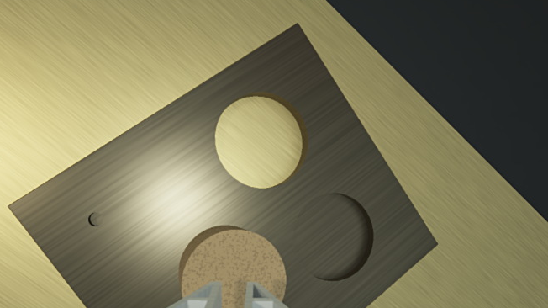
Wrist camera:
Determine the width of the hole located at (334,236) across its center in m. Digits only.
0.049

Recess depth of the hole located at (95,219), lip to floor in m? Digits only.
0.005

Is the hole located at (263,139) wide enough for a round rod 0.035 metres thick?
Yes.

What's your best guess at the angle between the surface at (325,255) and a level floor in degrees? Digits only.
0

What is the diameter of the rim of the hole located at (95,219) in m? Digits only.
0.007

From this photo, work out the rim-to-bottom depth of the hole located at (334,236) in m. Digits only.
0.006

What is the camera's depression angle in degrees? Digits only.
71

